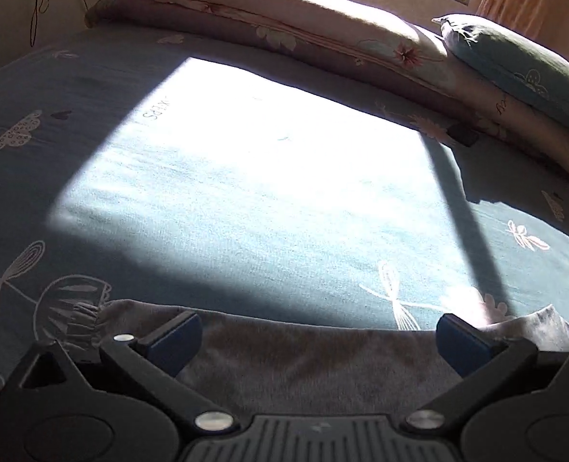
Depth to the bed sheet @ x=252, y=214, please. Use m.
roughly 0.460 m

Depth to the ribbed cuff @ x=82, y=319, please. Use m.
roughly 0.286 m

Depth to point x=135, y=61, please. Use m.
roughly 0.735 m

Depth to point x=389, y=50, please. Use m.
roughly 0.895 m

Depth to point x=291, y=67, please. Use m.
roughly 0.908 m

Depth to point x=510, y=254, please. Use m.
roughly 0.547 m

